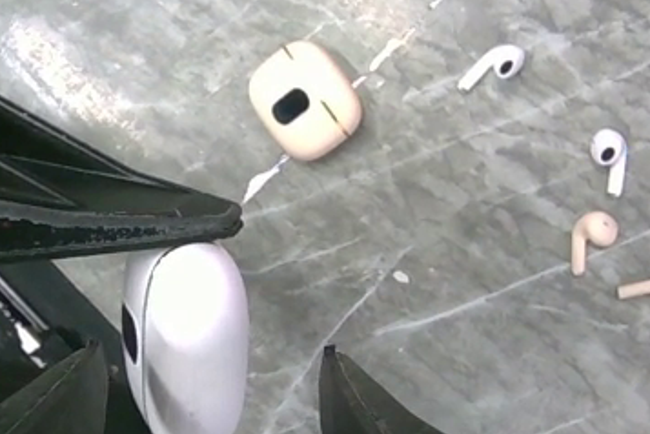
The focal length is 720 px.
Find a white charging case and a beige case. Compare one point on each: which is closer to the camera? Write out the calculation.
White charging case: pixel (186, 303), depth ≈ 15.9 cm
Beige case: pixel (303, 97), depth ≈ 33.9 cm
Depths: 15.9 < 33.9
Closer to the camera: white charging case
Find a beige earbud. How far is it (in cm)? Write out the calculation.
Location: (594, 227)
Opposite edges: (570, 257), (610, 217)
Size in the image = √((610 - 570)² + (257 - 217)²) = 57 px
Real size ≈ 2.5 cm
Distance = focal length × real size / size in the image = 720 × 2.5 / 57 = 31.6 cm
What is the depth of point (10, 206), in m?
0.140
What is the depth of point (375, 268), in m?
0.367
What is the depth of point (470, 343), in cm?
36.2
